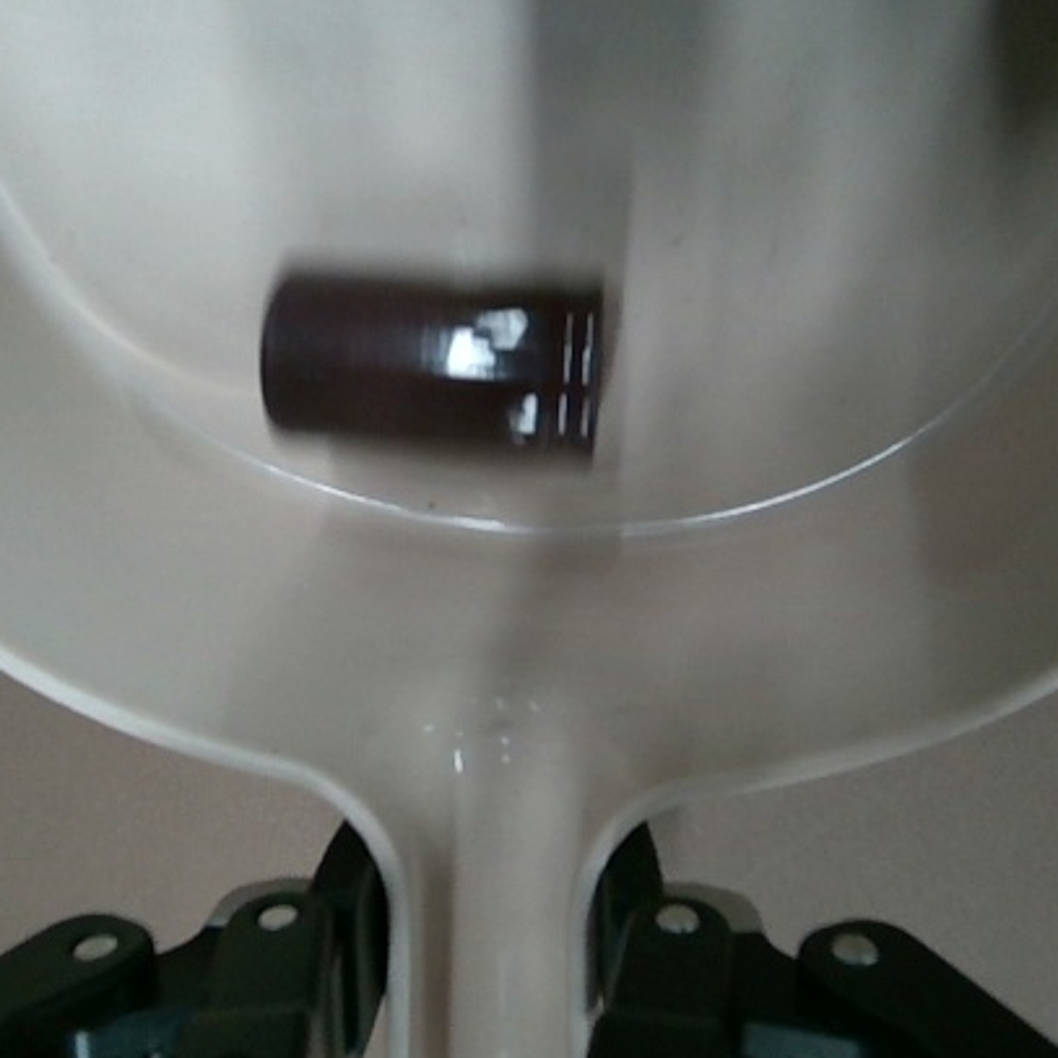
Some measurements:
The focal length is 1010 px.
- 0.02 m of clearance, enough for the small dark block? (yes/no)
- no
- Actual length of the small dark block, please. No need to be exact.
- about 0.06 m
- What's the camera depth reading for the small dark block? No need to be exact.
- about 0.18 m
